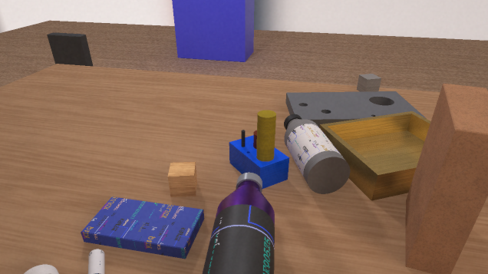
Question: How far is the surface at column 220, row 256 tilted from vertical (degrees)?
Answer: 63

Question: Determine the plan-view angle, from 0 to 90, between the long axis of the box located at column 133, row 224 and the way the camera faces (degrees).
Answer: 78

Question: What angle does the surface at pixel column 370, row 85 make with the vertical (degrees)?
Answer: 0

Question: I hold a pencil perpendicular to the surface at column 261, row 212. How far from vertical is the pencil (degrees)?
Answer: 34

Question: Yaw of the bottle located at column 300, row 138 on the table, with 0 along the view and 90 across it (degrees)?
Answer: 10

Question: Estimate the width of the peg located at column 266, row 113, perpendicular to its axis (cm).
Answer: 2.3

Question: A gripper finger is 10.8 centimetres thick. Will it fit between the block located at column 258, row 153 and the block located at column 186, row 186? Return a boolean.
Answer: False

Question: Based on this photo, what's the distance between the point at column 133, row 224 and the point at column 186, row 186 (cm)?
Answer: 8.2

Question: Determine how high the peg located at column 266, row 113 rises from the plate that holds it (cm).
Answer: 6.0

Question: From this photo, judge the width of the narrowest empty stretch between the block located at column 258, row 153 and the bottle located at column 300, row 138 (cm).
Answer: 1.2

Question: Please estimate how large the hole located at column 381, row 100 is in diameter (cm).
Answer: 4.4

